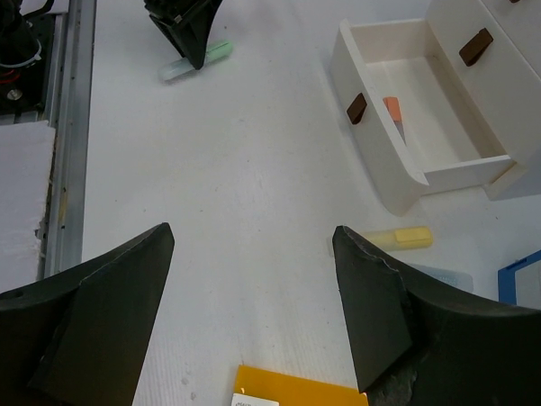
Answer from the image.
teleop check: sideways distance from claw to the yellow marker at <410, 239> in centimeters? Digits only. Positive means right. 16.3
How far must you still advance to be level with the yellow marker at <410, 239> in centimeters? Digits only. 12.8
